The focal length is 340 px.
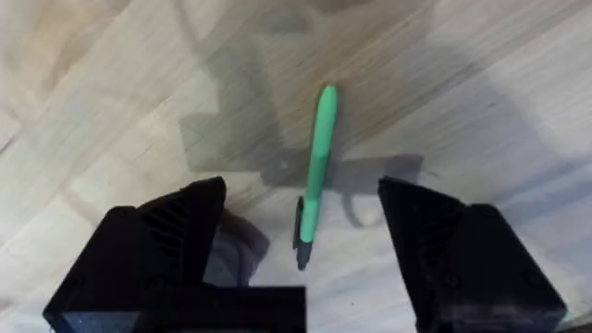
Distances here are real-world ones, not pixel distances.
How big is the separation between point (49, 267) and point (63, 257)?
2.5 centimetres

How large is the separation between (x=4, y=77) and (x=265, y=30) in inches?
6.36

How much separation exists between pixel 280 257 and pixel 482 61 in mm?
188

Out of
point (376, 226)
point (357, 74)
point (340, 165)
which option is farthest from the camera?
point (376, 226)

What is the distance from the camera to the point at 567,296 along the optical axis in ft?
0.834

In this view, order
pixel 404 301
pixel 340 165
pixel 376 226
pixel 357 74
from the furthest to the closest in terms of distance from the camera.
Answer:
pixel 404 301, pixel 376 226, pixel 340 165, pixel 357 74

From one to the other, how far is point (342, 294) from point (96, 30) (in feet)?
0.823

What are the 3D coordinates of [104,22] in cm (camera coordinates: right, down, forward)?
(-10.3, -7.3, 17.7)

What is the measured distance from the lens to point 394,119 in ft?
0.626

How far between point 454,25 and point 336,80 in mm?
62

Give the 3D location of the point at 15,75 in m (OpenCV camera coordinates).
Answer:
(-0.168, -0.051, 0.199)

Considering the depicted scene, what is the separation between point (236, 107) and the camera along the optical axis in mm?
196

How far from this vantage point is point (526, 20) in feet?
0.518

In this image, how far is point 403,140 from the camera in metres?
0.197

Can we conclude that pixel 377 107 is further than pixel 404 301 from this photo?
No

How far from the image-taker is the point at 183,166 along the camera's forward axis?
0.733 ft

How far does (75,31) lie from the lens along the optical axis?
0.596 ft

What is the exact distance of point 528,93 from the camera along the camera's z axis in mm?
176

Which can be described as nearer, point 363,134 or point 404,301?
point 363,134

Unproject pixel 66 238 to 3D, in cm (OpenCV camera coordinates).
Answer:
(-19.0, 6.2, 27.5)

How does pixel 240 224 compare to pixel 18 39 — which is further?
pixel 240 224

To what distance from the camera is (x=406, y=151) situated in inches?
7.91

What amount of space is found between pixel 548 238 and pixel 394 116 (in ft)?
0.464
